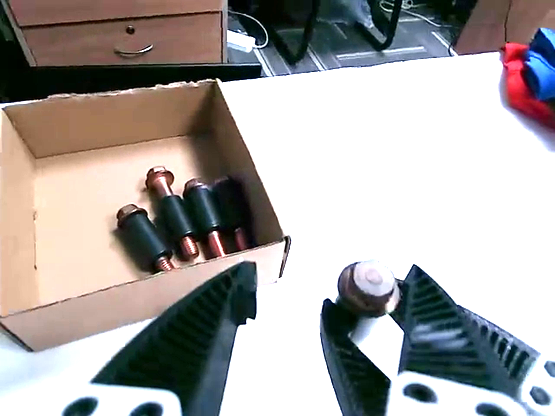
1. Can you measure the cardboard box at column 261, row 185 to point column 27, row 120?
16.6 cm
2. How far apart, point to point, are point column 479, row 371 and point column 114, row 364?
7.7 cm
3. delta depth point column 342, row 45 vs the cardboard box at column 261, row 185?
150.6 cm
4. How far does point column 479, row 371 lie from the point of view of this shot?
8.1 cm
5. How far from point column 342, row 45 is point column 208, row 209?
168.5 cm
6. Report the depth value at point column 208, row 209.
26.6 cm
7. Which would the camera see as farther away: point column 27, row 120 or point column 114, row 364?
Point column 27, row 120
